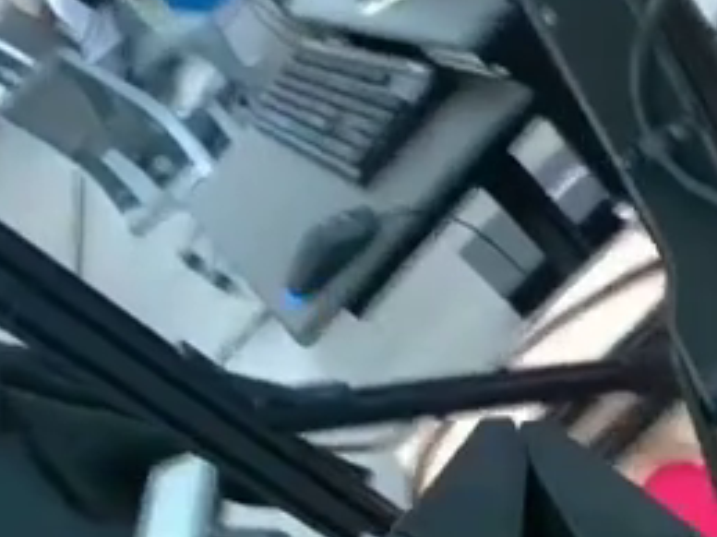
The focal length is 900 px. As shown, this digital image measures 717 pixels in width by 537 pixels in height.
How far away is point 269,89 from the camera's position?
140.9 cm

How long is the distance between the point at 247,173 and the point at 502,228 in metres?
0.92

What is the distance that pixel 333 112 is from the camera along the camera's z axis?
1.16m

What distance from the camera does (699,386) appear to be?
32.9cm

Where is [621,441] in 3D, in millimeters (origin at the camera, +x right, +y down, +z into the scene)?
(192, 126, 638)

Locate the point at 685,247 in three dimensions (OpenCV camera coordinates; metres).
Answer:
(0.122, -0.008, 0.326)

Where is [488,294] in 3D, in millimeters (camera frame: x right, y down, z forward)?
(326, 66, 2214)

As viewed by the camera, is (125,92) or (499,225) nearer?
(499,225)

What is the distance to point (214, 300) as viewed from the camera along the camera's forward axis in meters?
3.16

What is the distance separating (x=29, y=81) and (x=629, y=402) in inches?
123.48

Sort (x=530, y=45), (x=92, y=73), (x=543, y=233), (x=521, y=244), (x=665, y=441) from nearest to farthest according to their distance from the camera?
(x=665, y=441) → (x=530, y=45) → (x=543, y=233) → (x=521, y=244) → (x=92, y=73)

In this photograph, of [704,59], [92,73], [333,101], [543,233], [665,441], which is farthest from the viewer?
[92,73]

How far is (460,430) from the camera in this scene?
754 mm

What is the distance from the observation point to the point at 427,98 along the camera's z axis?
1020mm

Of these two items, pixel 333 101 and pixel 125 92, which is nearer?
pixel 333 101

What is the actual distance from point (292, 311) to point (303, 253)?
0.06 m

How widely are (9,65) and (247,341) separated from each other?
5.273ft

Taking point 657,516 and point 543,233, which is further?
point 543,233

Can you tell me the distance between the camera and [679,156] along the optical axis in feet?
1.06

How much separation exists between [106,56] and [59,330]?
3.19 meters

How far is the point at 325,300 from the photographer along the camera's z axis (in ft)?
3.12

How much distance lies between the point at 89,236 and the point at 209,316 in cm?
148.5

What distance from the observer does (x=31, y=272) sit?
0.47 metres
